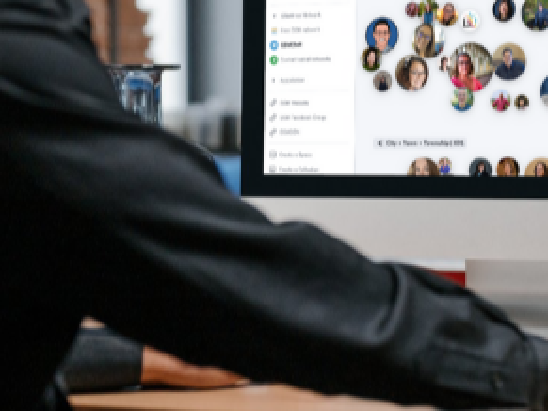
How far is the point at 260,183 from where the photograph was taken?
129 centimetres

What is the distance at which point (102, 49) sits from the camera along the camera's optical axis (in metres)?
5.73

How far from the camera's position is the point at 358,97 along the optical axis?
126cm

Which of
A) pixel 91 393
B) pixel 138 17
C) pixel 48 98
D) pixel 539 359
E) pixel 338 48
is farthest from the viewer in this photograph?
pixel 138 17

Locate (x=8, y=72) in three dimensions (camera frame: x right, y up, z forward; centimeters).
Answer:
(-13, 7, 70)

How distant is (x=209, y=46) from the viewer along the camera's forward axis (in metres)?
6.91

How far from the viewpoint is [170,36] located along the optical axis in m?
6.69

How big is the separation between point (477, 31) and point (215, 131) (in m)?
5.16

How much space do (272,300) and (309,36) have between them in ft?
1.83

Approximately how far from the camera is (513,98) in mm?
1199

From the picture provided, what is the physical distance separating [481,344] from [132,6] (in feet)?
17.3

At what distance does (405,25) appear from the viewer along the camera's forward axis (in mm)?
1234

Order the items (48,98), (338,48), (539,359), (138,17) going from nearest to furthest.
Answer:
(48,98) → (539,359) → (338,48) → (138,17)

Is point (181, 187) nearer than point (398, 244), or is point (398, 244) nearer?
point (181, 187)

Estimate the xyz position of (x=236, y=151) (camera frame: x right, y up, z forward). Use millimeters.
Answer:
(-165, 238, 6075)

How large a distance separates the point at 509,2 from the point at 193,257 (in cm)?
57

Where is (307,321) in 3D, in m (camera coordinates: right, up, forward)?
(0.02, -0.06, 0.75)

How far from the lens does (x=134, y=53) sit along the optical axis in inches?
237

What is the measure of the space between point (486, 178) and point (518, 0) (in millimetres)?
161

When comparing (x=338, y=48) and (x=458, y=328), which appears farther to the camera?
(x=338, y=48)

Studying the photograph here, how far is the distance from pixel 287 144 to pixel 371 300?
1.71 ft

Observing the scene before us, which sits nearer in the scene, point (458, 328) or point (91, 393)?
point (458, 328)

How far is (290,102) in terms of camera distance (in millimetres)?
1276
